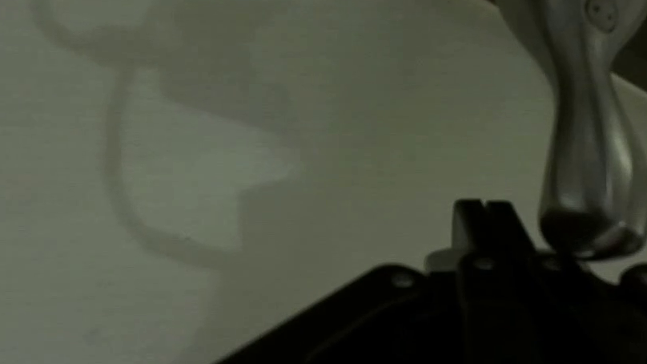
Q1. closer to camera: the surface at <227, 340> or the handle at <590, 132>?
A1. The handle at <590, 132>.

Q2. How far is the surface at <636, 144> from me, looking through this camera?
A2. 13.6 centimeters.

Q3. How far is it from the surface at <154, 324> over to the handle at <590, 132>?
A3. 17.8 centimeters.

Q4. Does the surface at <206, 210> sit beyond the 31 centimeters mark from the camera? (Y/N)
A4. N.

Q5. So how far away from us is the surface at <632, 119> in this picture?
A5. 30.6 centimeters.

Q6. Estimate, in the real 3D scene, the distance from the surface at <214, 214> to the surface at <371, 123>.
A6. 8.0 centimeters.

Q7. camera to the surface at <154, 324> distance pls
A7. 23.7 centimeters.

